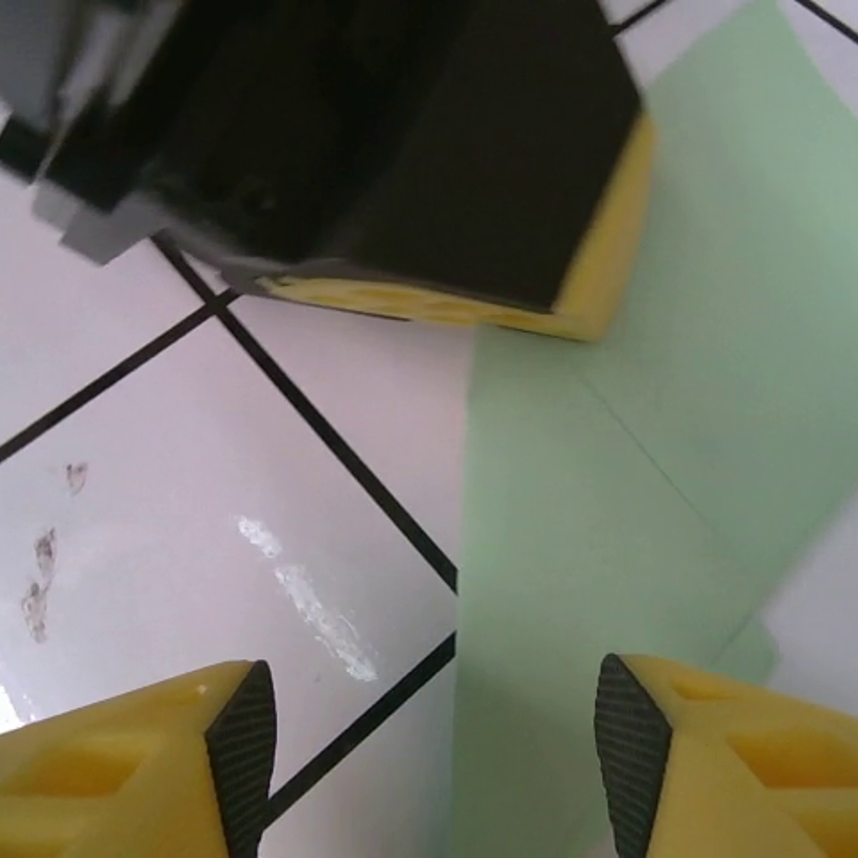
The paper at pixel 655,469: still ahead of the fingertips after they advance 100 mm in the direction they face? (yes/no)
no

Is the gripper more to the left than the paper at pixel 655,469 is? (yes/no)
yes

